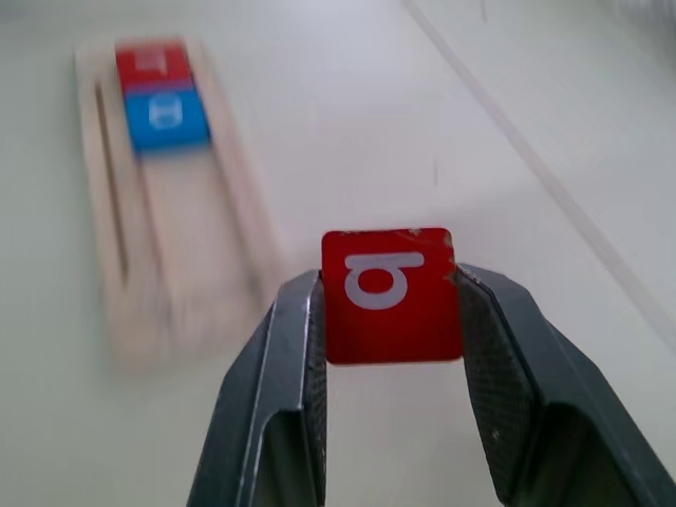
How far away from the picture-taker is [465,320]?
0.299 ft

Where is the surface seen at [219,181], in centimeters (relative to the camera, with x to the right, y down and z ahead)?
(-4.7, -3.0, 17.4)

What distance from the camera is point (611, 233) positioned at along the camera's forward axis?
0.603ft

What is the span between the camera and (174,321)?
139mm

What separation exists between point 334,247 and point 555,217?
0.130 m

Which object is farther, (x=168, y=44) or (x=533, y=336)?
(x=168, y=44)

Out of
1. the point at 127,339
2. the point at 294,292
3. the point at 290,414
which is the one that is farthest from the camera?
the point at 127,339

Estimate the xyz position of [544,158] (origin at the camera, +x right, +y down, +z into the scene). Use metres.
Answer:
(0.104, -0.046, 0.203)

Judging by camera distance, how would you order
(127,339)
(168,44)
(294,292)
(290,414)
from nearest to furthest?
1. (290,414)
2. (294,292)
3. (127,339)
4. (168,44)

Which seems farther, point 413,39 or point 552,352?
point 413,39

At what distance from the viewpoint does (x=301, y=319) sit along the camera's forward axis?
7.5cm

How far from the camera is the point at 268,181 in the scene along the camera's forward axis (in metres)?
0.178

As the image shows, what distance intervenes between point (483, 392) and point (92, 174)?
159 millimetres

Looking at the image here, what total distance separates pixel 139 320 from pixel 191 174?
2.57 inches

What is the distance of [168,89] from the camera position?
192 mm

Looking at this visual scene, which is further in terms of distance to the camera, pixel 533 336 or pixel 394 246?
pixel 394 246

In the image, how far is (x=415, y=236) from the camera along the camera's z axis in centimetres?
10.2

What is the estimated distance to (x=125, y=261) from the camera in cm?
14.7

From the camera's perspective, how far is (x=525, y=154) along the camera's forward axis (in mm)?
203

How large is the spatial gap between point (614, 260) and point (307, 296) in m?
0.156

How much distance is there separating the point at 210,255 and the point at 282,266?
0.088 feet

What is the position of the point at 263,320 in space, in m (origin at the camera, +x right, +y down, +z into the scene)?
(-0.012, 0.012, 0.073)

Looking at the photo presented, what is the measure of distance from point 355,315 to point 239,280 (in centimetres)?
6.7
